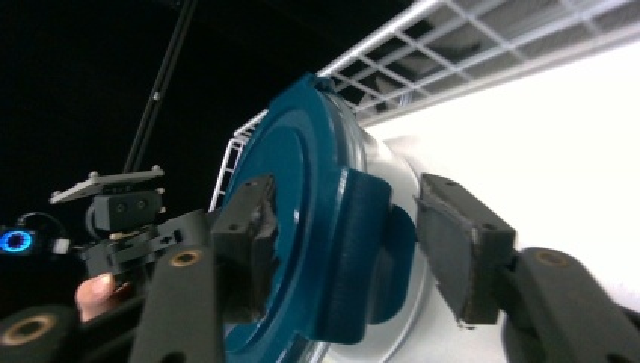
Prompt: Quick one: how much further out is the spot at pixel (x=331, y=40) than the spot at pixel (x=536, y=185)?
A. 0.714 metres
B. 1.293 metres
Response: B. 1.293 metres

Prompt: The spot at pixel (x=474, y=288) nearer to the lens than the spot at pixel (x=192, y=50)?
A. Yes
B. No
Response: A. Yes

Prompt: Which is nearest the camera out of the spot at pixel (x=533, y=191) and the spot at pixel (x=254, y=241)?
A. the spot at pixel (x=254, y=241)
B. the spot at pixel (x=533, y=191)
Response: A. the spot at pixel (x=254, y=241)

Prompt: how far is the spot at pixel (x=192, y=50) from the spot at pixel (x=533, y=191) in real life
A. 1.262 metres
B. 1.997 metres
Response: A. 1.262 metres

